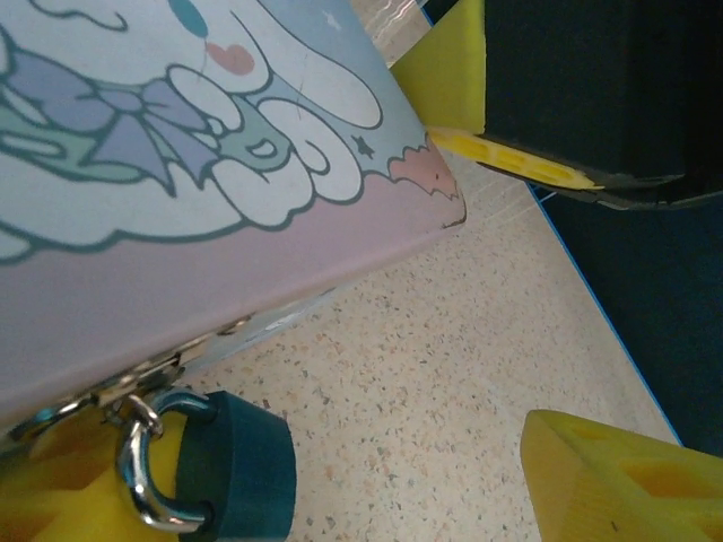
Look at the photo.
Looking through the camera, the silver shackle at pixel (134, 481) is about 0.063 m away.
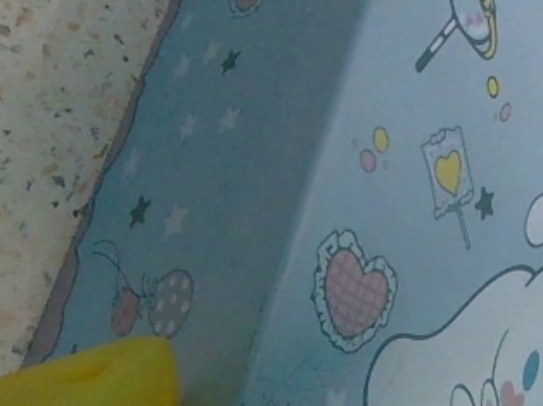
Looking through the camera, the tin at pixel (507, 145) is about 0.123 m away.
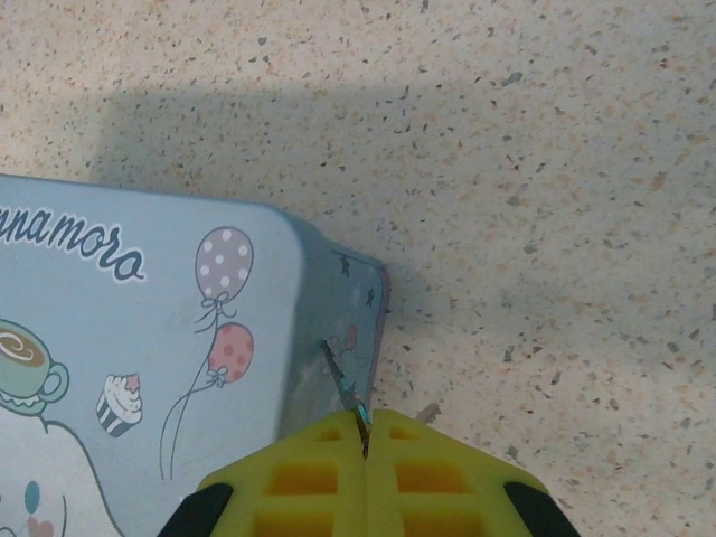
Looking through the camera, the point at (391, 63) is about 0.170 m away.
